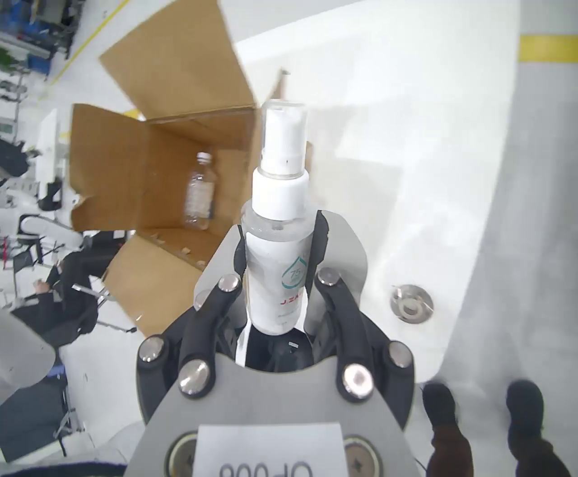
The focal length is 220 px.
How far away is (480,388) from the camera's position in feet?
2.314

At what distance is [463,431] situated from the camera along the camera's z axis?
725mm

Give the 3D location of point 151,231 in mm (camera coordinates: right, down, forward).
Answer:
(-281, 3, 464)

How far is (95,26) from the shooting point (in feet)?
9.158

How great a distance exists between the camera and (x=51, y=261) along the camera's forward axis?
321.6 cm

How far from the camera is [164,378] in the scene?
2.38 inches

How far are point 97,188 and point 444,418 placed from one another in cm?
125.1

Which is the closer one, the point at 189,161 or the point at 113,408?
the point at 189,161

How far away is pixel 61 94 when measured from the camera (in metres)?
3.786

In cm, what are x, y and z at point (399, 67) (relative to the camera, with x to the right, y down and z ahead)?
(17.7, -24.3, 30.6)

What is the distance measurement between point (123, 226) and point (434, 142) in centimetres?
57.5

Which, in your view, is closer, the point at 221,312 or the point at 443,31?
the point at 221,312

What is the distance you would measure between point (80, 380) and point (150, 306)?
4952mm

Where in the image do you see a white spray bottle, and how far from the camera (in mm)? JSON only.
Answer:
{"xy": [278, 225], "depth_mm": 99}

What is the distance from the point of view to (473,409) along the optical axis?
2.343ft

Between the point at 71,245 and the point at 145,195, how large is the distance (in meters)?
2.110

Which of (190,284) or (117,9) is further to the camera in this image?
(117,9)

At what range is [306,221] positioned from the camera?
4.17 inches
